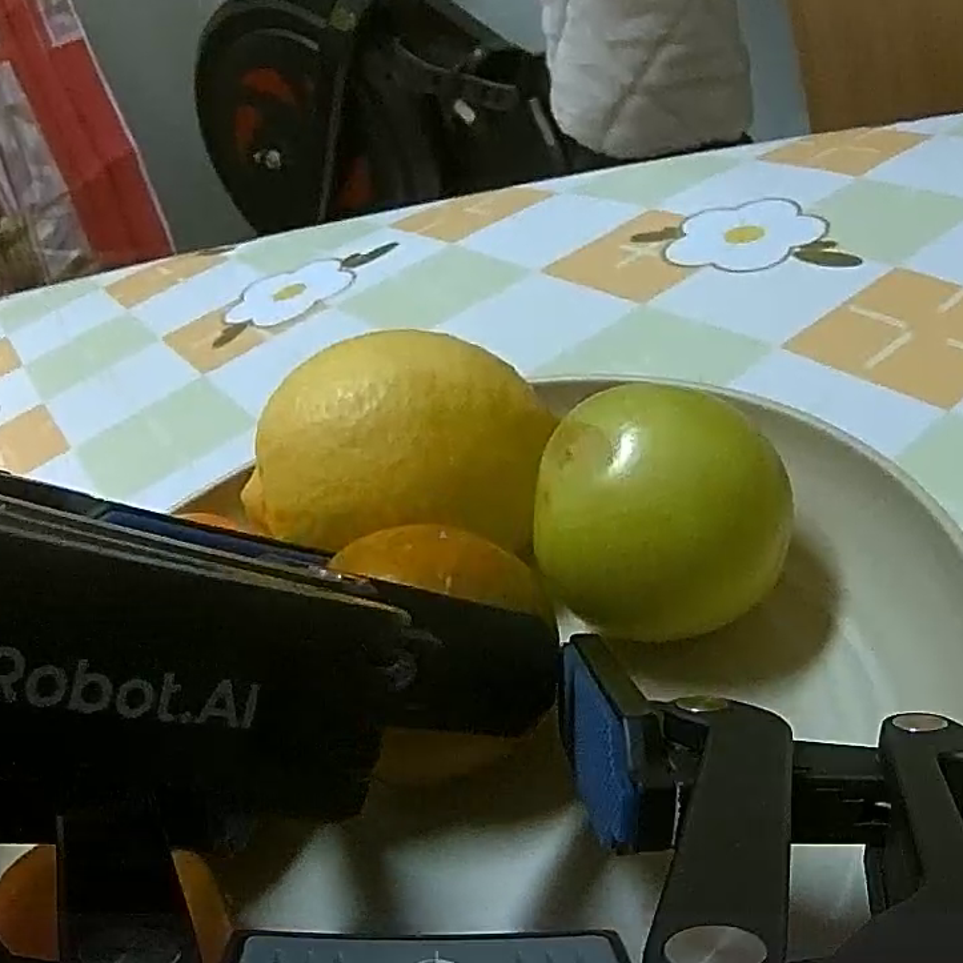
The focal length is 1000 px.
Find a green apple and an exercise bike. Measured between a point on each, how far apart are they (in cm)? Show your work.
Green apple: at (666, 504), depth: about 15.8 cm
Exercise bike: at (348, 88), depth: about 120.0 cm
Offset in the image plane: about 46.3 cm
Depth offset = 120.0 - 15.8 = 104.2 cm
Distance = sqrt(offset in the image plane^2 + depth offset^2) = sqrt(46.3^2 + 104.2^2) = 114.0 cm
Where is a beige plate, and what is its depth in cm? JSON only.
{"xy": [881, 617], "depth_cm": 15.4}
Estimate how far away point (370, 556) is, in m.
0.165
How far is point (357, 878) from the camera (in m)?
0.159
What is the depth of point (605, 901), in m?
0.141
